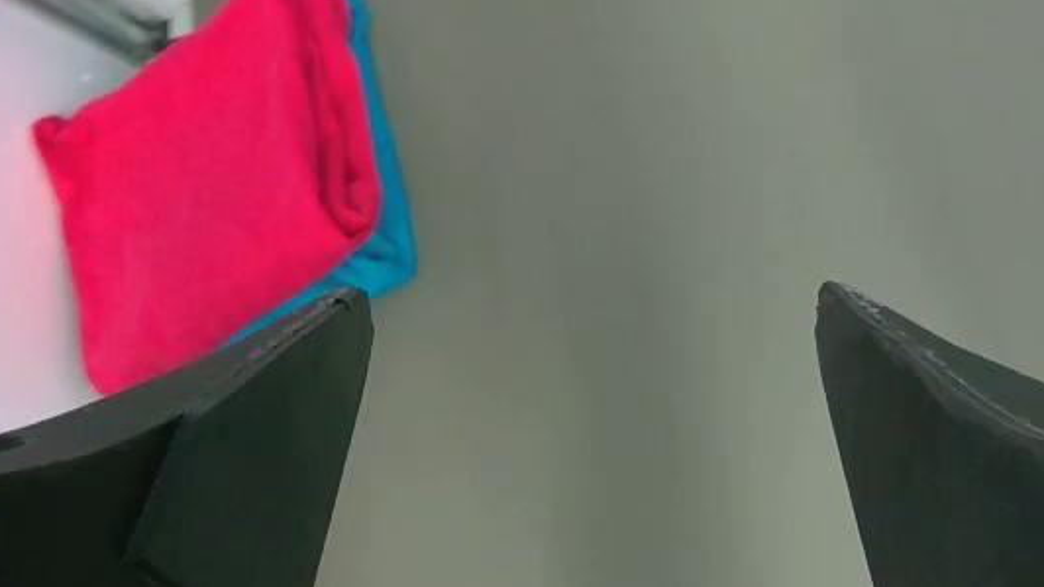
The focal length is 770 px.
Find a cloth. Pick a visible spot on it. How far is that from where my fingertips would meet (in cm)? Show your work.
Where the fingertips would meet: pixel (589, 304), depth ≈ 14.9 cm
Cloth: pixel (214, 183), depth ≈ 39.8 cm
Ahead = object depth - fingertip depth = 39.8 - 14.9 = 24.9 cm
Right of the fingertips ≈ -19.4 cm
Down from the fingertips ≈ -3.1 cm
Straight-line distance = sqrt(ahead^2 + right^2 + down^2) = sqrt(24.9^2 + (-19.4)^2 + (-3.1)^2) = 31.7 cm
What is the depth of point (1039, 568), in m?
0.074
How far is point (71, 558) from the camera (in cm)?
6.5
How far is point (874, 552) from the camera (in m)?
0.118
